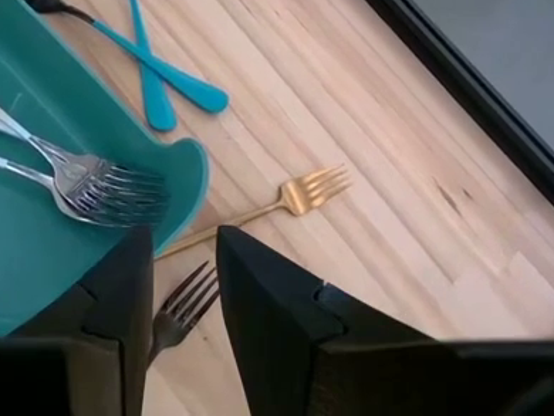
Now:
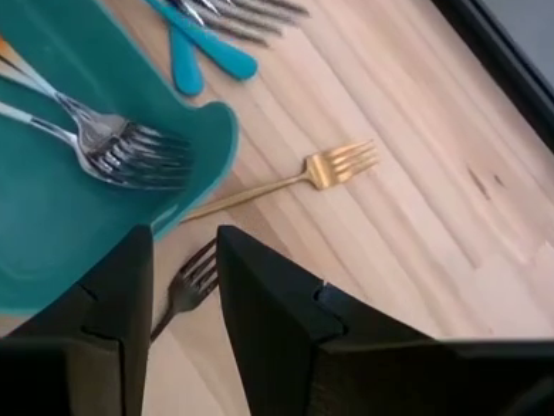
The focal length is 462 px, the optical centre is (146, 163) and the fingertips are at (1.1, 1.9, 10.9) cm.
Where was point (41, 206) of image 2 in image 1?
[21, 250]
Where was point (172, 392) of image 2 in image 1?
out of view
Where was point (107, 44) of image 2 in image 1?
[78, 87]
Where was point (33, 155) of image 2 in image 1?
[10, 200]
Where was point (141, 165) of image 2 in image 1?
[117, 203]
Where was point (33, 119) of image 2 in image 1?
[9, 164]
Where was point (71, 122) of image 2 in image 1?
[47, 165]
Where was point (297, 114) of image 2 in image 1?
[269, 143]
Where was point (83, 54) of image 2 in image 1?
[55, 97]
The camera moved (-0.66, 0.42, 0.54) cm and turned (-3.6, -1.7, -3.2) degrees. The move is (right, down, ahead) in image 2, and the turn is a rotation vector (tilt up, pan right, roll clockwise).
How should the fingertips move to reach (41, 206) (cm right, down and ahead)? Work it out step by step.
In image 1: (21, 250)
Lens distortion: small
With the camera's turn undone = (21, 250) rotated by (3.6, 1.7, 3.2) degrees = (33, 213)
Disparity in x = 33 - 41 = -8 px, too small to triangulate
Depth by eye ≈ 26.3 cm
Right of the camera = (x - centre x) · depth / focal length = (41 - 146) · 26.3 / 462 = -6.0 cm
Down from the camera = (y - centre y) · depth / focal length = (206 - 163) · 26.3 / 462 = 2.4 cm
Offset = (right, down, depth) - fingertips = (-6.0, 2.4, 26.3) - (1.1, 1.9, 10.9) = (-7.1, 0.5, 15.4) cm
Between the fingers? no
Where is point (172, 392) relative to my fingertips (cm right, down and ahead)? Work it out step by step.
In image 1: out of view, so can't triangulate
Depth by eye ≈ 25.4 cm
Right of the camera = (x - centre x) · depth / focal length = (172 - 146) · 25.4 / 462 = 1.4 cm
Down from the camera = (y - centre y) · depth / focal length = (392 - 163) · 25.4 / 462 = 12.6 cm
Offset = (right, down, depth) - fingertips = (1.4, 12.6, 25.4) - (1.1, 1.9, 10.9) = (0.3, 10.7, 14.5) cm
Between the fingers? no
